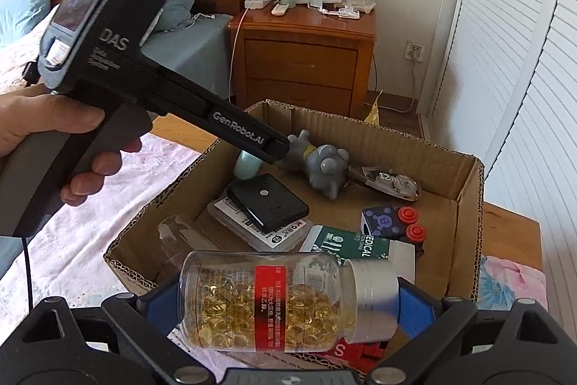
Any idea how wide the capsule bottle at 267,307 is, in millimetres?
38 mm
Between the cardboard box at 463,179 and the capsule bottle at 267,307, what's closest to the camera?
the capsule bottle
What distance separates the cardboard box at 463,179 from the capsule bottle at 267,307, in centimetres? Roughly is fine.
29 cm
